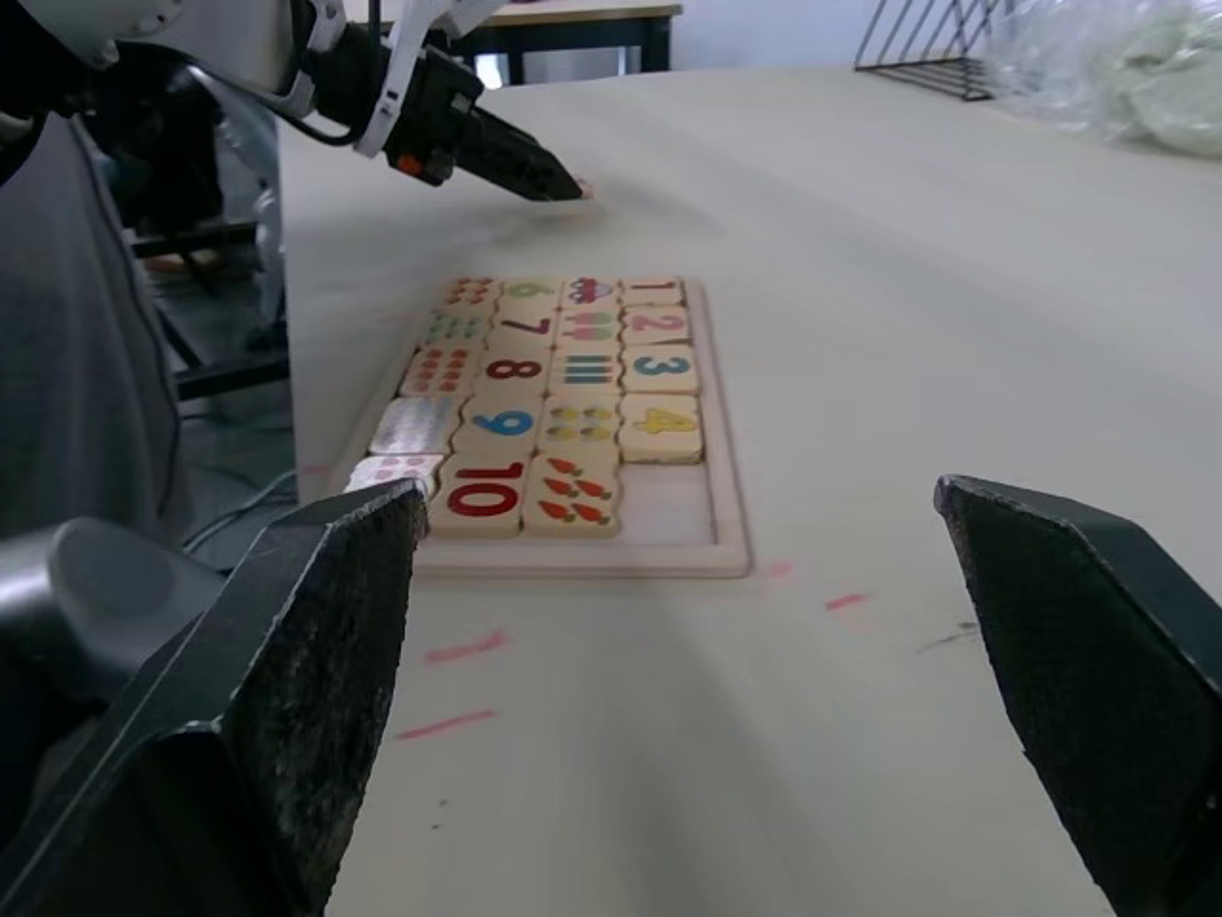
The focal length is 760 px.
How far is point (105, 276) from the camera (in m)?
0.799
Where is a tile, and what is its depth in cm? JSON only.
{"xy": [659, 430], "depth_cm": 26.5}
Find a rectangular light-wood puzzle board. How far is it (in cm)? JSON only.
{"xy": [554, 409], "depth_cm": 28.0}
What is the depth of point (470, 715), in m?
0.176
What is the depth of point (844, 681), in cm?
18.4
